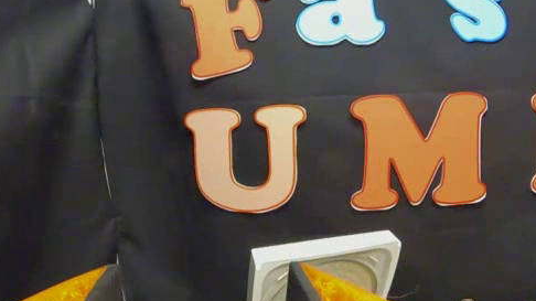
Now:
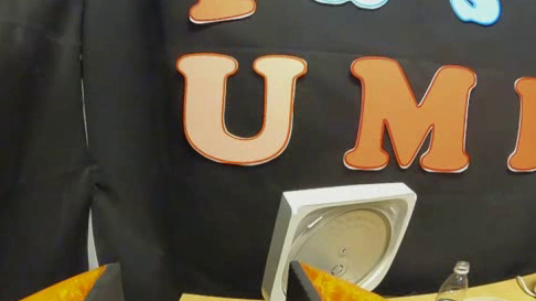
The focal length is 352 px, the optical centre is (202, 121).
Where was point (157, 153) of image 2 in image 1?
[176, 204]
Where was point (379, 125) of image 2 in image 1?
[386, 164]
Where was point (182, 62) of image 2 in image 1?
[189, 118]
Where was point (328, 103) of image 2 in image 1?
[331, 147]
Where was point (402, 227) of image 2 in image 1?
[388, 274]
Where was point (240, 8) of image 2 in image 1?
[239, 60]
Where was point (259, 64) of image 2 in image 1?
[260, 115]
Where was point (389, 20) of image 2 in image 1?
[388, 53]
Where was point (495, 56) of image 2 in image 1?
[506, 74]
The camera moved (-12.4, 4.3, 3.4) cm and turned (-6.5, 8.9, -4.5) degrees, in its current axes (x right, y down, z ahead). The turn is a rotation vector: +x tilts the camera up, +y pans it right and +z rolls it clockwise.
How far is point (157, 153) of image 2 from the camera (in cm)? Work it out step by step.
Same point in image 1: (176, 204)
Lens distortion: too large to triangulate
Estimated depth ≈ 98.5 cm
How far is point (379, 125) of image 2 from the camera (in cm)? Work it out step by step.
Same point in image 1: (386, 164)
Lens distortion: too large to triangulate
Estimated depth ≈ 76.9 cm
